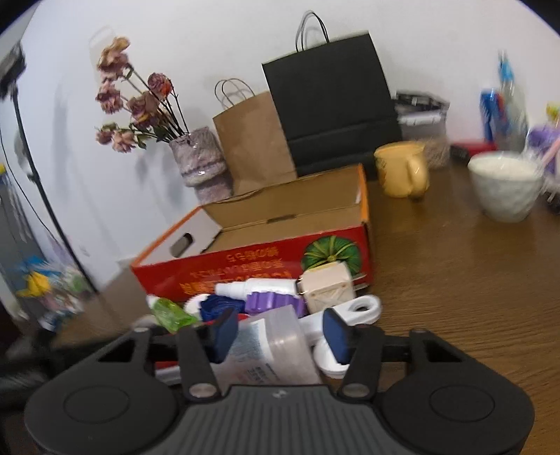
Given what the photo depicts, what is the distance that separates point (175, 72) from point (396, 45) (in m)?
0.638

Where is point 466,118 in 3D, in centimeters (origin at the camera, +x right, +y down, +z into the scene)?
(46.1, -33.4, 46.4)

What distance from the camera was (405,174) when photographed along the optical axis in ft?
1.262

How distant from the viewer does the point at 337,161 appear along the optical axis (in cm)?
54.1

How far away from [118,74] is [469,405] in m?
0.831

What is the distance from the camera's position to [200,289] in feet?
1.076

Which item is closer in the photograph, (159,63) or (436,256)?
(436,256)

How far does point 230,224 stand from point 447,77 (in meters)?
0.634

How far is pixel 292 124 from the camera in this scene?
0.532 metres

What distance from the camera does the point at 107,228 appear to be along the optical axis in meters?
1.163

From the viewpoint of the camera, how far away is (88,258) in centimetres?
144.0

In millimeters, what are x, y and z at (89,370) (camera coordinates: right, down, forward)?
(-54, 33, 52)

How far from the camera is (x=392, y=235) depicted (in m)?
0.323

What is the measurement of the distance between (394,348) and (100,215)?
57.96 inches

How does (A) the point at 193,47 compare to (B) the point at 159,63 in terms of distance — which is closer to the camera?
(A) the point at 193,47

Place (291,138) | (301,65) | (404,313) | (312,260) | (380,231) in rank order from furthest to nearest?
(291,138)
(301,65)
(380,231)
(312,260)
(404,313)

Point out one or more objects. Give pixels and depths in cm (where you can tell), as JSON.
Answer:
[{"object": "yellow mug", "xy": [403, 172], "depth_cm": 38.5}, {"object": "black bag", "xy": [333, 102], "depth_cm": 47.5}, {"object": "white bowl", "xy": [504, 189]}, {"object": "beige plug", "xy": [327, 284], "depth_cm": 22.3}, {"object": "brown bag", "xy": [256, 140], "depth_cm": 61.9}]

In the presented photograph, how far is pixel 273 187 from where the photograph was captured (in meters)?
0.471
